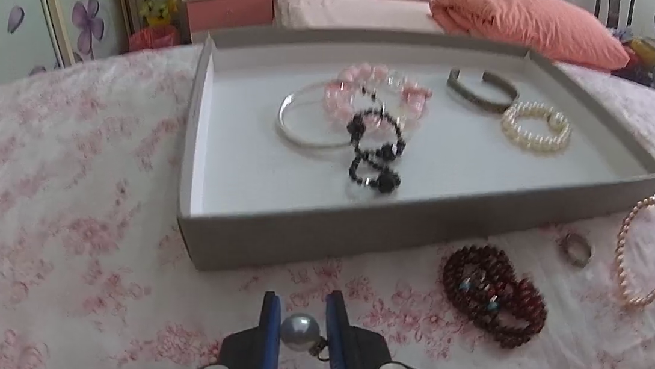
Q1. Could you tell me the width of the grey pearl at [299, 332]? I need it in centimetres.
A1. 1.3 cm

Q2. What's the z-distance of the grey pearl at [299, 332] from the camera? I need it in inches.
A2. 4.5 in

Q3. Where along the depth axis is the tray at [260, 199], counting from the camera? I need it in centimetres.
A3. 18.9 cm

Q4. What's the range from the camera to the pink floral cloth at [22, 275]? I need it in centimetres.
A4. 15.1 cm

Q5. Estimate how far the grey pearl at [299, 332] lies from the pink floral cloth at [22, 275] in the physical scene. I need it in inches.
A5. 5.9 in

